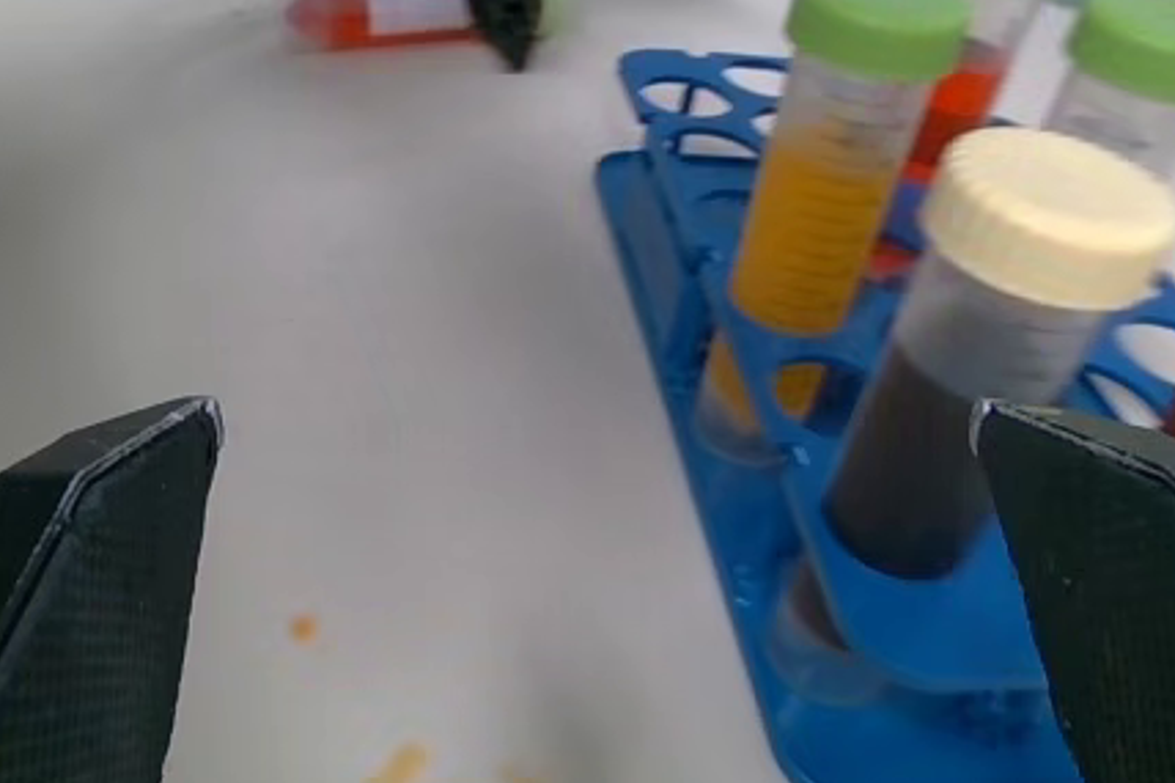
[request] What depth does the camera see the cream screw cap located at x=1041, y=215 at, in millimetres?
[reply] It's about 153mm away.
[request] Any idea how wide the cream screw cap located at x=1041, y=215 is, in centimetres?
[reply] My estimate is 3.3cm.
